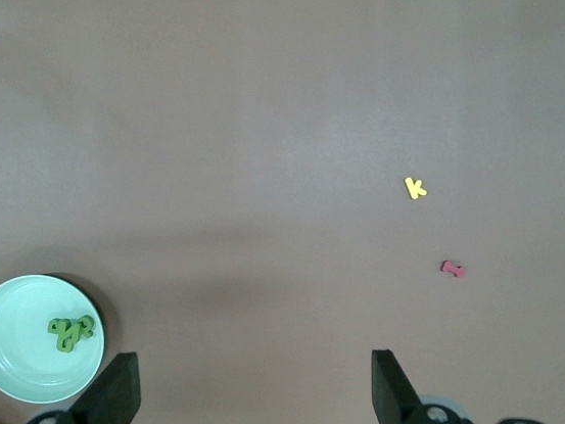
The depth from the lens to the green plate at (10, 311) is 60.5 centimetres.
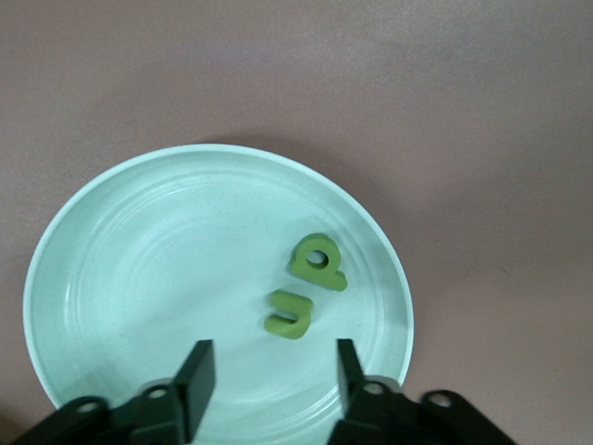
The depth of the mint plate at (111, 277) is 19.9 centimetres.
